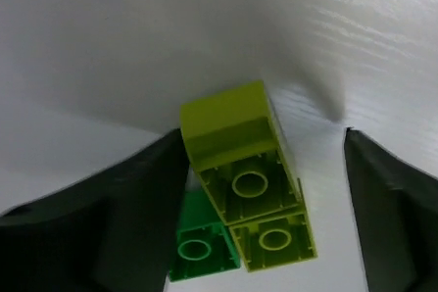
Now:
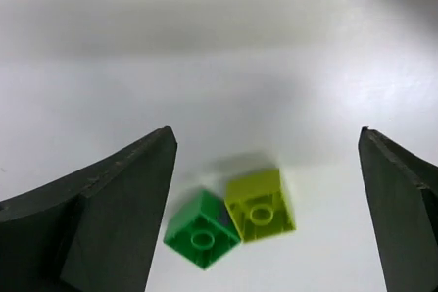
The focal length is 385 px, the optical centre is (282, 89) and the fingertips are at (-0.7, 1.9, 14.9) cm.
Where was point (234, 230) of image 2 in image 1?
[234, 247]
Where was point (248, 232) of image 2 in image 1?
[255, 258]
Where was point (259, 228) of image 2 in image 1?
[269, 254]
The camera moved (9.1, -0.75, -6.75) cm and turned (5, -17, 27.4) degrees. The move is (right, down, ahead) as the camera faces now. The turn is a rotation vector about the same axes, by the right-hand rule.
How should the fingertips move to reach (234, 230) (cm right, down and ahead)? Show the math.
Match in image 1: (234, 247)
Lens distortion: small
Corrected for the turn = (234, 247) rotated by (-5, 17, -27.4) degrees = (439, 270)
Shift in x = 439 - 234 = 205 px
Pixels from centre = 439 - 282 = 157 px
Depth = (focal length * move right - pixels from centre * move ahead) / shift = (385 * 9.1 - 157 * (-6.75)) / 205 = (3503.5 - (-1059.75)) / 205 = 4563.25 / 205 = 22.3 cm
Right of the camera = (x - centre x) * depth / focal length = (234 - 282) * 22.3 / 385 = -2.8 cm
Down from the camera = (y - centre y) * depth / focal length = (230 - 89) * 22.3 / 385 = 8.2 cm
Offset = (right, down, depth) - fingertips = (-2.8, 8.2, 22.3) - (-0.7, 1.9, 14.9) = (-2.1, 6.3, 7.4) cm
If I closed now, would that point be between the fingertips? no
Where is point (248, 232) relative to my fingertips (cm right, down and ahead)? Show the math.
Match in image 1: (255, 258)
Lens distortion: small
Corrected for the turn = (255, 258) rotated by (-5, 17, -27.4) degrees = (467, 274)
Shift in x = 467 - 248 = 219 px
Pixels from centre = 467 - 282 = 185 px
Depth = (focal length * move right - pixels from centre * move ahead) / shift = (385 * 9.1 - 185 * (-6.75)) / 219 = (3503.5 - (-1248.75)) / 219 = 4752.25 / 219 = 21.7 cm
Right of the camera = (x - centre x) * depth / focal length = (248 - 282) * 21.7 / 385 = -1.9 cm
Down from the camera = (y - centre y) * depth / focal length = (232 - 89) * 21.7 / 385 = 8.1 cm
Offset = (right, down, depth) - fingertips = (-1.9, 8.1, 21.7) - (-0.7, 1.9, 14.9) = (-1.2, 6.2, 6.8) cm
If I closed now, would that point be between the fingertips? no
